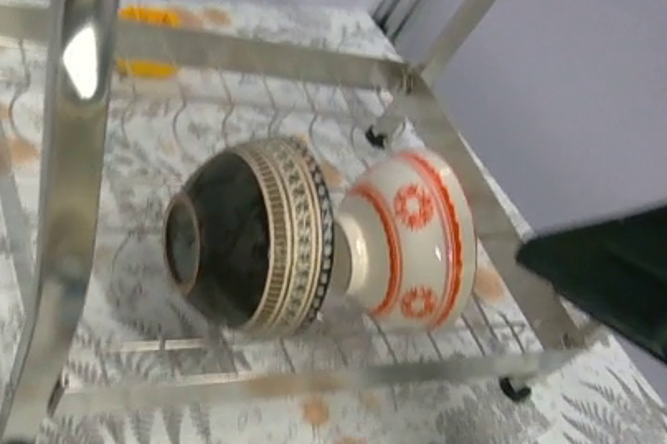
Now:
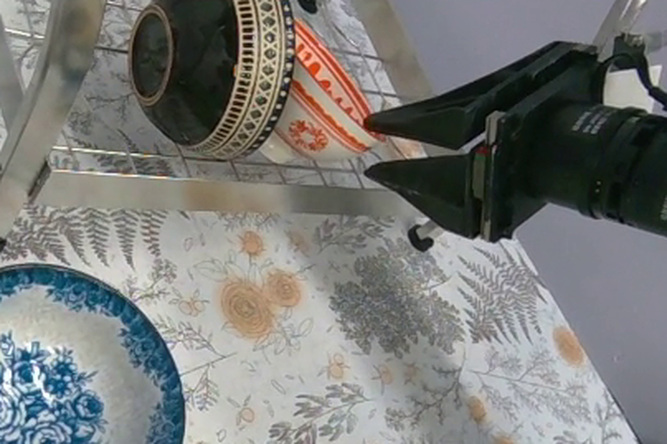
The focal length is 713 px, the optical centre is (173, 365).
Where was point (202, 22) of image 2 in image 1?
[234, 206]
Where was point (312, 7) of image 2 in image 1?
[380, 143]
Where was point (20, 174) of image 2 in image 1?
[37, 384]
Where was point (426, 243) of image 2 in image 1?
[522, 392]
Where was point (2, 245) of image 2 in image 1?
out of view
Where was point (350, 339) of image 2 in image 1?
out of view
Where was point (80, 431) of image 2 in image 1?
out of view
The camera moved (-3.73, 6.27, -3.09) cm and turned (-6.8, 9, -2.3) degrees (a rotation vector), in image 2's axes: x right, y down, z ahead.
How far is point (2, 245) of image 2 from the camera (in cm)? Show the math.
In image 1: out of view, so can't triangulate
Depth: about 39.3 cm
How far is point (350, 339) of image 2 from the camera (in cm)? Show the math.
In image 1: out of view, so can't triangulate
Depth: about 51.1 cm
